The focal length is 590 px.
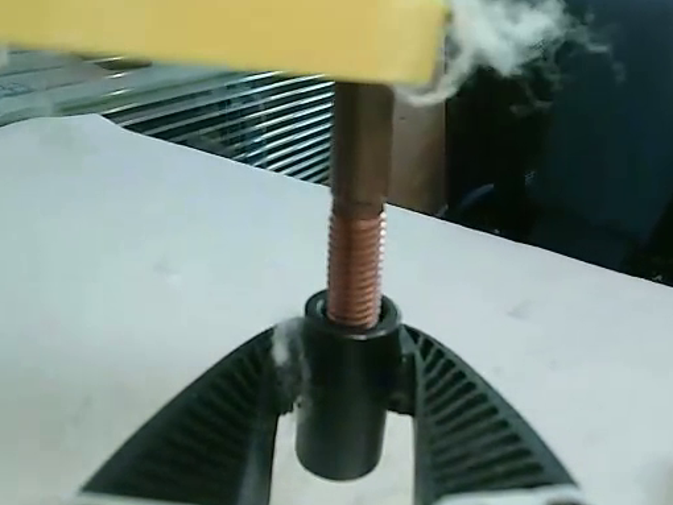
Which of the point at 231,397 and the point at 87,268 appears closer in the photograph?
the point at 231,397

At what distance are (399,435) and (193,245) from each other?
0.774ft

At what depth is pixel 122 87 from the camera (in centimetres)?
93.7

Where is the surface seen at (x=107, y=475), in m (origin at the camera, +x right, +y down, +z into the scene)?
(-0.032, 0.031, 0.086)

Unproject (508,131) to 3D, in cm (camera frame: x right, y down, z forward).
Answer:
(18.8, -13.2, 63.9)

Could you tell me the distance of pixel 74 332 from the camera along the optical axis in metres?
0.356

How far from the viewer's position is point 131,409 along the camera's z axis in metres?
0.303

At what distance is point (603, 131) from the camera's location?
19.16 inches

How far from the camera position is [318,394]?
118mm

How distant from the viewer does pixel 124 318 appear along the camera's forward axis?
37.1cm

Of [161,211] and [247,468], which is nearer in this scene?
[247,468]

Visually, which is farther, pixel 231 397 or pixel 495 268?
pixel 495 268

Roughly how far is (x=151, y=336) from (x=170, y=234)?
0.138 meters

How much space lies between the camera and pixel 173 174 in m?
0.591

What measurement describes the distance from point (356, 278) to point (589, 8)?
0.473m

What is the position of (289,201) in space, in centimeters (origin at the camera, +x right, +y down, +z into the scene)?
(-4.3, -4.7, 54.6)

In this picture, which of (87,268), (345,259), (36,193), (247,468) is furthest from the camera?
(36,193)

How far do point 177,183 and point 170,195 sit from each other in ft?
0.091

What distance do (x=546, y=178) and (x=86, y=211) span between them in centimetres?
40.0

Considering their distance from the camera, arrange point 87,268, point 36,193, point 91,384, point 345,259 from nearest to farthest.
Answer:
1. point 345,259
2. point 91,384
3. point 87,268
4. point 36,193

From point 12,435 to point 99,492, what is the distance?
241mm

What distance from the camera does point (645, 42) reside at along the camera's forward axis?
453 mm

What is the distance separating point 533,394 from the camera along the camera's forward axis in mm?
325
